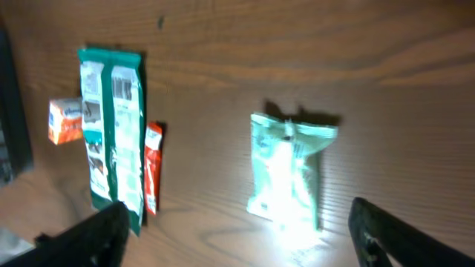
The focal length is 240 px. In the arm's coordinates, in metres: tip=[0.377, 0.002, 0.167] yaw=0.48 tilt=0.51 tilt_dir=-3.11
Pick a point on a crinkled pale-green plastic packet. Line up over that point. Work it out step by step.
Crinkled pale-green plastic packet: at (289, 143)
Spot straight below the gripper: (308, 138)
Error right in the picture: about -0.016 m
Error up in the picture: about -0.005 m
Picture right, in the arm's axes = (cos(yaw), sin(yaw)) = (cos(0.48), sin(0.48)) = (0.887, 0.462)
Picture up, in the arm's axes = (-sin(yaw), cos(yaw)) = (-0.462, 0.887)
Move = error right * picture right + error up * picture up = -0.016 * (0.887, 0.462) + (-0.005) * (-0.462, 0.887) = (-0.012, -0.012) m
New position = tip + move = (0.377, 0.002) + (-0.012, -0.012) = (0.365, -0.010) m
Distance to move = sqrt((-0.012)^2 + (-0.012)^2) = 0.017 m
Lined up to begin with (within 0.02 m)? 0.017 < 0.02, so yes
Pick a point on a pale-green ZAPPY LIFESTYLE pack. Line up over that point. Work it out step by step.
Pale-green ZAPPY LIFESTYLE pack: at (111, 84)
Spot straight below the gripper: (308, 138)
Error right in the picture: about -0.288 m
Error up in the picture: about 0.046 m
Picture right, in the arm's axes = (cos(yaw), sin(yaw)) = (cos(0.48), sin(0.48)) = (0.887, 0.462)
Picture up, in the arm's axes = (-sin(yaw), cos(yaw)) = (-0.462, 0.887)
Move = error right * picture right + error up * picture up = -0.288 * (0.887, 0.462) + 0.046 * (-0.462, 0.887) = (-0.277, -0.092) m
New position = tip + move = (0.377, 0.002) + (-0.277, -0.092) = (0.100, -0.090) m
Distance to move = sqrt((-0.277)^2 + (-0.092)^2) = 0.292 m
Lined up to begin with (within 0.02 m)? 0.292 >= 0.02, so no
